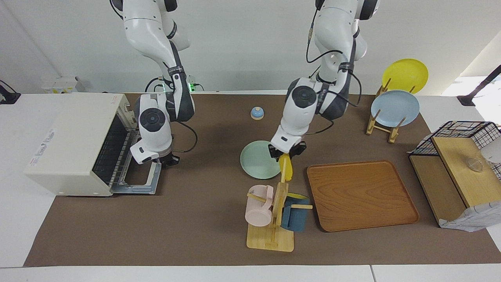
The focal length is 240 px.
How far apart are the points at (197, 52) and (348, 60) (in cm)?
128.6
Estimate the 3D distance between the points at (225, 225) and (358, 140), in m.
0.686
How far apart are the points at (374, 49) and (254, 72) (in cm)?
90.4
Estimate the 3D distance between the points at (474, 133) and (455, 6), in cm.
114.0
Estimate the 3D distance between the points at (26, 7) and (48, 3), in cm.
15.0
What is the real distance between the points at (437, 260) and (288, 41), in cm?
145.4
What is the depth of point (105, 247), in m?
0.809
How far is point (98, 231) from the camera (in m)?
0.840
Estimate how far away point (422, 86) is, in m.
1.099
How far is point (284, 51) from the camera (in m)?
1.760
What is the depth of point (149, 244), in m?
0.820
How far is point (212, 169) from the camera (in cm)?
99.0
